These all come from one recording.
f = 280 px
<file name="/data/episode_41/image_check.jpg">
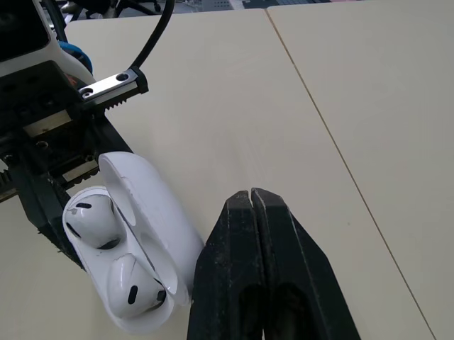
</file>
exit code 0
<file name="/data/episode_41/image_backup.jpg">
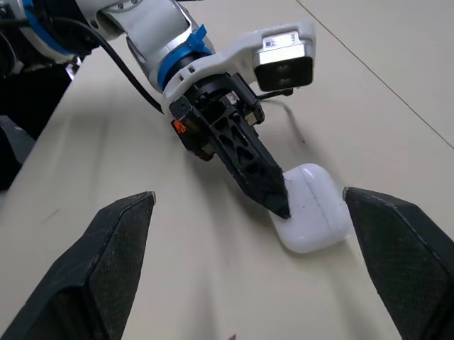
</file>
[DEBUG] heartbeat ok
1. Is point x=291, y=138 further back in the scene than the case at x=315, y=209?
yes
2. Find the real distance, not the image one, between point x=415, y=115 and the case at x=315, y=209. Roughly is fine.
19 cm
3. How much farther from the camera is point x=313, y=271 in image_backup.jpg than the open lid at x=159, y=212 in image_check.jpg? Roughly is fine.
10 cm
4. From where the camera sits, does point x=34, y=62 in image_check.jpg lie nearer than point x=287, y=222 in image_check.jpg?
no
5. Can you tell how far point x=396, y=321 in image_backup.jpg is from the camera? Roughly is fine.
7 cm
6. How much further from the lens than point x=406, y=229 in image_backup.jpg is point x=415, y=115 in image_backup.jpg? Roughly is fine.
21 cm
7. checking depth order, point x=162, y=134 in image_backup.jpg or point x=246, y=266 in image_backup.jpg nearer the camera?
point x=246, y=266 in image_backup.jpg
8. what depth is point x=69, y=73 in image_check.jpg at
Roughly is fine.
14 cm
